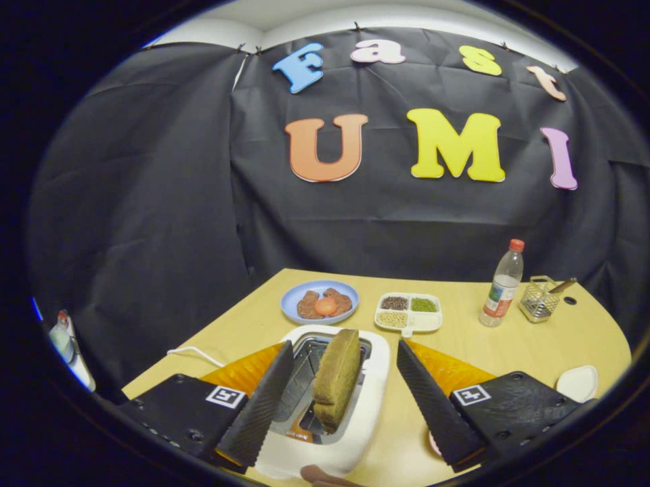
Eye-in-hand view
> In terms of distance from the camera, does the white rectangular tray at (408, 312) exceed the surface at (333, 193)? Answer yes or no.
no
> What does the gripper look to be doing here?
It looks like it's handling a slice of bread at a white toaster-like appliance.
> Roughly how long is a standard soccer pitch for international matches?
It's about 100 to 110 metres long.
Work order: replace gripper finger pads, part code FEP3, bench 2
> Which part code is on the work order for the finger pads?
Part code FEP3
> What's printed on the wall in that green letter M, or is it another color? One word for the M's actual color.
Yellow
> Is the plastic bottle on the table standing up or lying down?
The bottle is standing upright.
